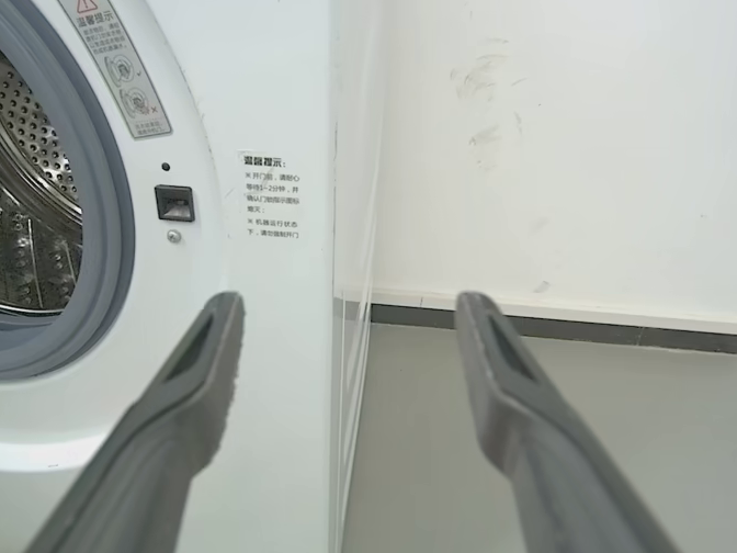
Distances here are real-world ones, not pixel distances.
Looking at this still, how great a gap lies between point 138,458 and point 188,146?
0.260 meters

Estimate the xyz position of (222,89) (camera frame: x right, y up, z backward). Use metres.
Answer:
(-0.073, 0.093, -0.265)

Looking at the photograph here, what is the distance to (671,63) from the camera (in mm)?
770

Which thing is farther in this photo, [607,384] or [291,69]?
[607,384]

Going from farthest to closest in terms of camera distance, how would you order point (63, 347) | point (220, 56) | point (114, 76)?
1. point (63, 347)
2. point (114, 76)
3. point (220, 56)

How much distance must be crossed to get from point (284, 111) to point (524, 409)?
0.221 m

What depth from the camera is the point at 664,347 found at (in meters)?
0.997

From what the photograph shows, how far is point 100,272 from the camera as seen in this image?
0.348 metres

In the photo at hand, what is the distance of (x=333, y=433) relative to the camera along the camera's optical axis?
39.4cm

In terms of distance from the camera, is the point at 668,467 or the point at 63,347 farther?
the point at 668,467

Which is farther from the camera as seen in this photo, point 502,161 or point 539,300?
point 539,300

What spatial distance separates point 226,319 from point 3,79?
748mm

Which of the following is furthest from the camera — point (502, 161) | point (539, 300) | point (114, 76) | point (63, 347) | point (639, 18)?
point (539, 300)

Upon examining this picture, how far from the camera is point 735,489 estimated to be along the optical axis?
0.734m

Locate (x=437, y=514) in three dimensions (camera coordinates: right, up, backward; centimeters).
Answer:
(8.6, -30.1, -69.0)

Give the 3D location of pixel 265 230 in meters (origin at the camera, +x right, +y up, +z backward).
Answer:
(-0.058, 0.026, -0.302)

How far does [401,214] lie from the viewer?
939 mm

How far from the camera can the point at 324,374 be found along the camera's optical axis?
352mm

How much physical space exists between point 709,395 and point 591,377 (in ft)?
0.599

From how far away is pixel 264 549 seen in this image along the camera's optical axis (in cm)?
45.9

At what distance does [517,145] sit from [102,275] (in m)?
0.681

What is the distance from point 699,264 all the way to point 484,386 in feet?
3.214

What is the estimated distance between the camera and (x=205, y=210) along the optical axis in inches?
12.57
